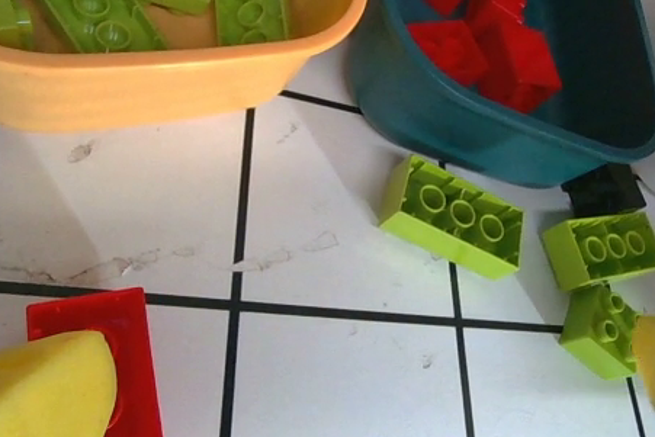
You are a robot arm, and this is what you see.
Suppose the picture is shown in a mirror. Does the long green lego at (434, 209) then appear on the left?
(a) yes (b) no
Answer: a
If the frame stays fixed, which way must the picture move to put the long green lego at (434, 209) in the centre, left or right?
(a) right (b) left
Answer: b
